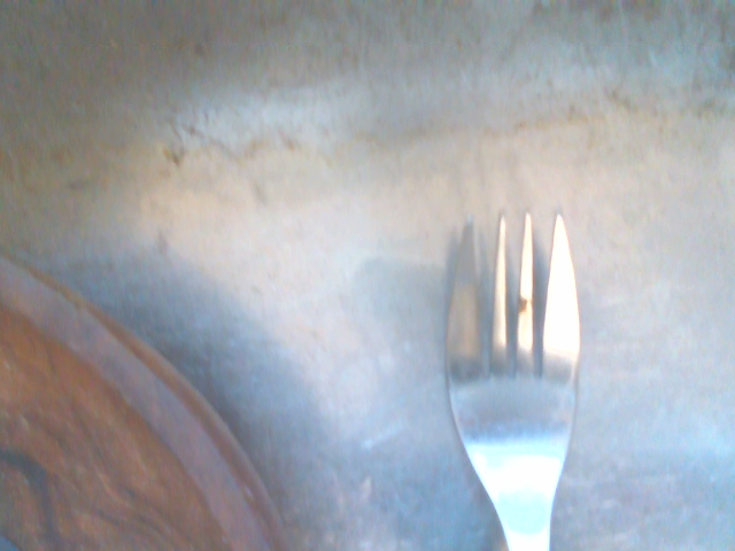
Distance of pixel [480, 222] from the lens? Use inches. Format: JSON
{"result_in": 6.5}
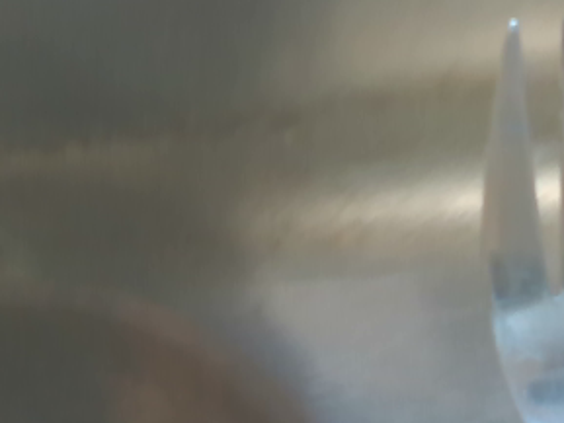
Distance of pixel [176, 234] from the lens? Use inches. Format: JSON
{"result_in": 13.5}
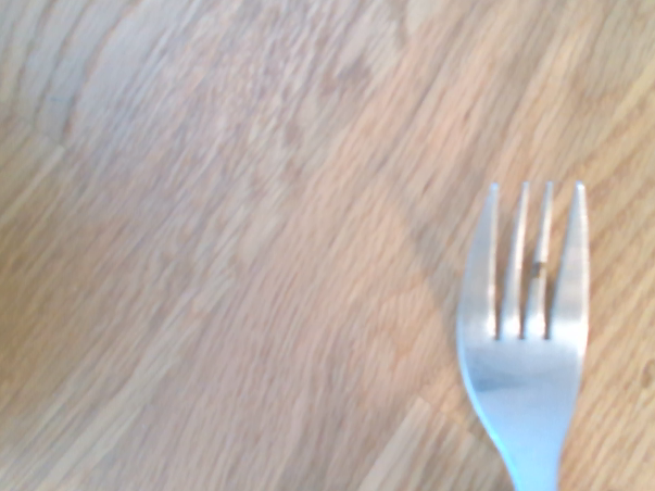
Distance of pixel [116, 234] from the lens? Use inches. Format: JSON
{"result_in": 5.7}
